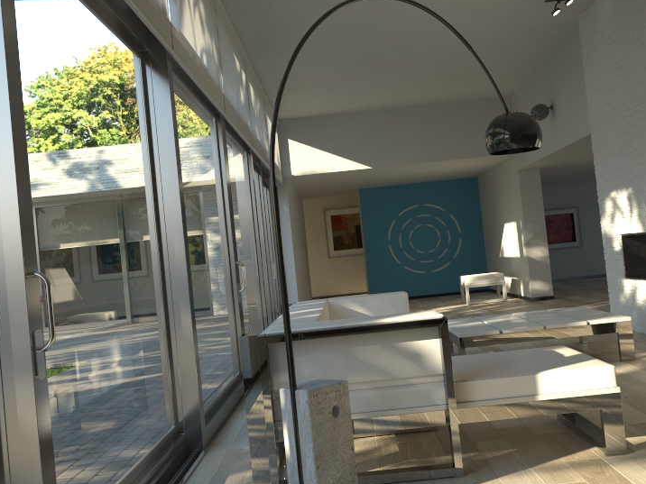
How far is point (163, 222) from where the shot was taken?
13.7ft

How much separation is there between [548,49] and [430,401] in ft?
22.0

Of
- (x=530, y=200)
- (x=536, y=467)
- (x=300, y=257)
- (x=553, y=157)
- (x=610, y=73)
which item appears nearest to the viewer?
(x=536, y=467)

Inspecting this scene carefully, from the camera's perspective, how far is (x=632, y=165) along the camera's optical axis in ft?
22.2

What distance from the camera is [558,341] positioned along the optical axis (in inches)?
276

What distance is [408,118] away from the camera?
1181cm

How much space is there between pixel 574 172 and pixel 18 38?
1198cm

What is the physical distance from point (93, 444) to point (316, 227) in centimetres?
1630

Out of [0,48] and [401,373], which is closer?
[0,48]

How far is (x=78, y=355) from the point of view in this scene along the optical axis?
110 inches

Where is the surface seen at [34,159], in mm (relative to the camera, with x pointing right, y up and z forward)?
(-915, 264, 2559)

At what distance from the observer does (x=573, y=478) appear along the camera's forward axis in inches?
120

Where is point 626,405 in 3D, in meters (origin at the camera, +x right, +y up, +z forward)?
(1.60, -0.86, 4.20)

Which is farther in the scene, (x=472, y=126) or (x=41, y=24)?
(x=472, y=126)

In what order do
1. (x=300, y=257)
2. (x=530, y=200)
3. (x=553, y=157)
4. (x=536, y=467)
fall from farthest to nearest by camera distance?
(x=300, y=257) → (x=530, y=200) → (x=553, y=157) → (x=536, y=467)

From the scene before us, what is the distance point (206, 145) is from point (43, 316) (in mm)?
3082

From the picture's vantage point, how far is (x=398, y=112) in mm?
11823

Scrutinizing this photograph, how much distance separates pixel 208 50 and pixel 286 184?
6.32m

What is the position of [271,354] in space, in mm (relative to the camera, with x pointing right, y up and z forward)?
(-214, -467, 3326)

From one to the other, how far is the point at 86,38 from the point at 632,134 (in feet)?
16.3

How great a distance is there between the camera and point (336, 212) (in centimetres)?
1909

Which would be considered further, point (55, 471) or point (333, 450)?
point (333, 450)

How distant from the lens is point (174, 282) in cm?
416
